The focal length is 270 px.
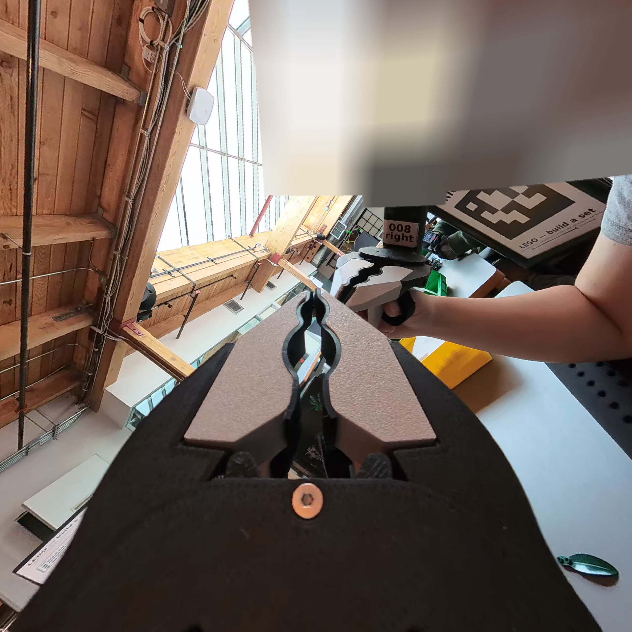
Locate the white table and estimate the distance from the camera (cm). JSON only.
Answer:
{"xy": [547, 461], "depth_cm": 34.7}

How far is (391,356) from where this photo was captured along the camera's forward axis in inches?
3.50

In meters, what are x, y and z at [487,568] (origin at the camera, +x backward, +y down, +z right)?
(-0.042, 0.040, 0.027)

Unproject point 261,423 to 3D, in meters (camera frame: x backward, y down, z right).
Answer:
(-0.068, 0.028, -0.014)

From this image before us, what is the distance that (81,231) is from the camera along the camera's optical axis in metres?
2.408

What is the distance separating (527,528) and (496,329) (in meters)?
0.329

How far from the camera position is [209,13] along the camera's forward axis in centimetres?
181.2

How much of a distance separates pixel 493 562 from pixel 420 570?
0.47 inches

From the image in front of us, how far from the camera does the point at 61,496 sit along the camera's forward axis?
320.7cm

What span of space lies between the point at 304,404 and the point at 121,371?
15.748 ft

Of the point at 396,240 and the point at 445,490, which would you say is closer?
the point at 445,490

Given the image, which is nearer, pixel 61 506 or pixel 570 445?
pixel 570 445

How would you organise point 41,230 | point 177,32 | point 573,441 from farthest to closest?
point 41,230 > point 177,32 > point 573,441

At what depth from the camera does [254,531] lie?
0.152 feet

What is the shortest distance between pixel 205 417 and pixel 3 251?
341.5cm

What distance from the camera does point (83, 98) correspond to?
2.017 m

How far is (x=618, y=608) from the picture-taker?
0.744ft

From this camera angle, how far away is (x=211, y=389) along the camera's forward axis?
0.078 metres
